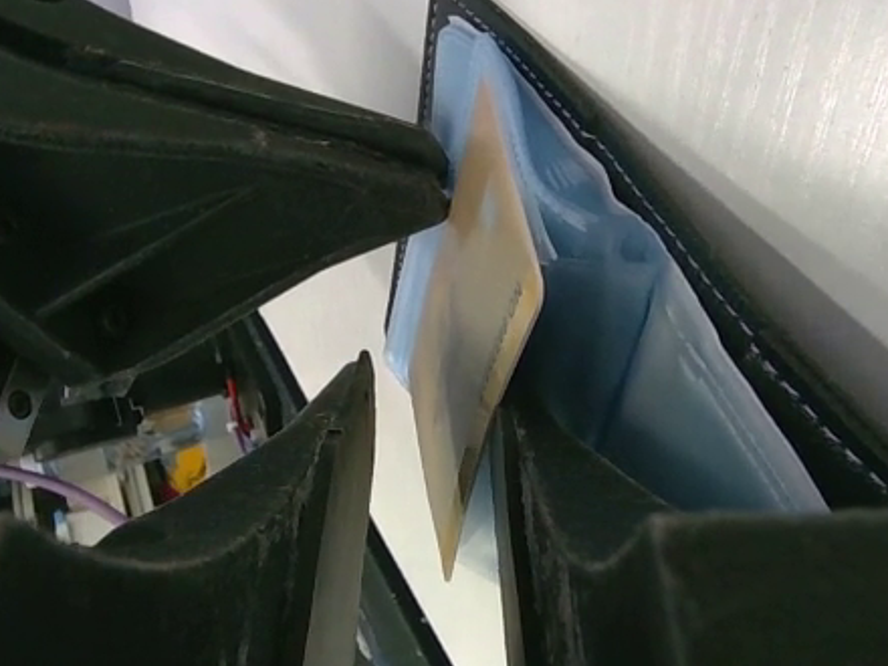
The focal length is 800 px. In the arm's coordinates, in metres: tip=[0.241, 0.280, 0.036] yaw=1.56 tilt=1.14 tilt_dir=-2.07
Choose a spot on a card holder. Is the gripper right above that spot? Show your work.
Card holder: pixel (652, 360)
Going straight down, the gripper lands at: (445, 375)
Offset right in the image ≈ 0.046 m
Offset up in the image ≈ 0.024 m
Image right, in the arm's axes = (cos(yaw), sin(yaw)) = (cos(1.56), sin(1.56)) = (0.011, 1.000)
Image up, in the arm's axes = (-sin(yaw), cos(yaw)) = (-1.000, 0.011)
Move = offset right · image right + offset up · image up = 0.046 · (0.011, 1.000) + 0.024 · (-1.000, 0.011) = (-0.023, 0.046) m
New position = tip + move = (0.241, 0.280) + (-0.023, 0.046) = (0.218, 0.326) m
Distance to move = √((-0.023)² + 0.046²) = 0.051 m
Lined up (within 0.02 m)? 0.051 ≥ 0.02, so no
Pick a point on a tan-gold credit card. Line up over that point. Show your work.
Tan-gold credit card: pixel (483, 301)
Going straight down, the gripper lands at: (445, 375)
Offset right in the image ≈ 0.014 m
Offset up in the image ≈ 0.021 m
Image right, in the arm's axes = (cos(yaw), sin(yaw)) = (cos(1.56), sin(1.56)) = (0.011, 1.000)
Image up, in the arm's axes = (-sin(yaw), cos(yaw)) = (-1.000, 0.011)
Move = offset right · image right + offset up · image up = 0.014 · (0.011, 1.000) + 0.021 · (-1.000, 0.011) = (-0.021, 0.014) m
New position = tip + move = (0.241, 0.280) + (-0.021, 0.014) = (0.220, 0.294) m
Distance to move = √((-0.021)² + 0.014²) = 0.025 m
Lined up before the move (within 0.02 m)? 0.025 ≥ 0.02, so no
